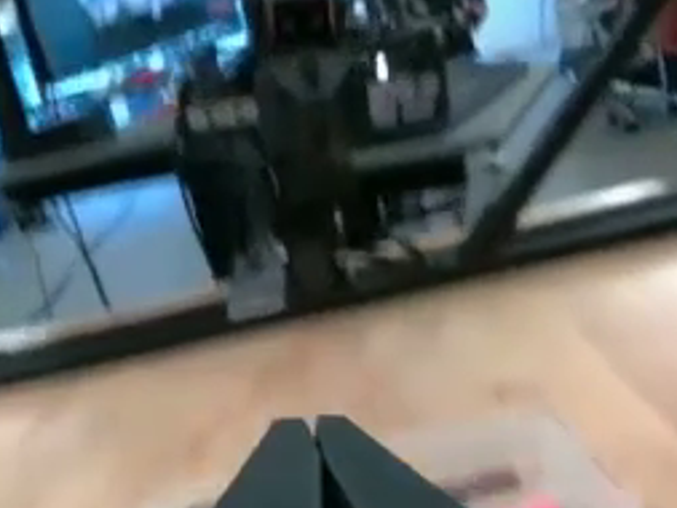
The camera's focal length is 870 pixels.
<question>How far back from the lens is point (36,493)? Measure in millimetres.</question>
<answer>552 millimetres</answer>
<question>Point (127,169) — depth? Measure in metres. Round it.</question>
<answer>1.19 metres</answer>
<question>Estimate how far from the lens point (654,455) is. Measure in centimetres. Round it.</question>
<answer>46 centimetres</answer>
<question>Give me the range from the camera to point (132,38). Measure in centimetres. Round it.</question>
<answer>130 centimetres</answer>
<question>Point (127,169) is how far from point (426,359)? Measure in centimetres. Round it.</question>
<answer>69 centimetres</answer>
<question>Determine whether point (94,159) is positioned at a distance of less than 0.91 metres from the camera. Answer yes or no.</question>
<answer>No</answer>
